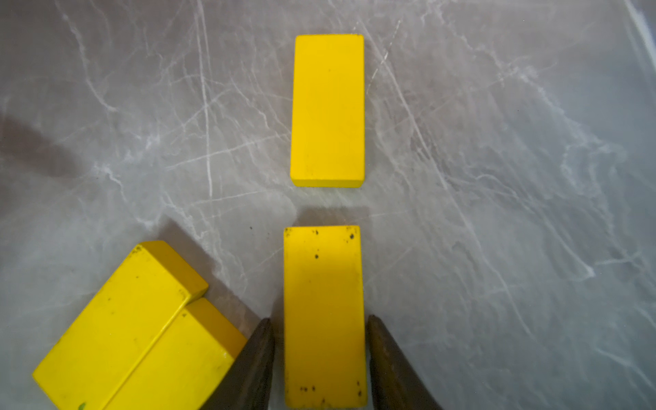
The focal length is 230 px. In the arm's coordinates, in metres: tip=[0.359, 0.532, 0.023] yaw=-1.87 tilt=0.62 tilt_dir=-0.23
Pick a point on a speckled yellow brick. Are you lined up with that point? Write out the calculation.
Speckled yellow brick: at (322, 312)
Spot straight below the gripper: (322, 331)
Offset right in the image ≈ 0.001 m
Offset up in the image ≈ 0.009 m
Image right, in the arm's axes = (cos(yaw), sin(yaw)) = (cos(-1.87), sin(-1.87)) = (-0.295, -0.956)
Image up, in the arm's axes = (-sin(yaw), cos(yaw)) = (0.956, -0.295)
Move = offset right × image right + offset up × image up = 0.001 × (-0.295, -0.956) + 0.009 × (0.956, -0.295) = (0.008, -0.004) m
New position = tip + move = (0.359, 0.532) + (0.008, -0.004) = (0.367, 0.528) m
Distance to move = √(0.008² + (-0.004)²) = 0.009 m
Lined up (within 0.02 m)? 0.009 < 0.02, so yes
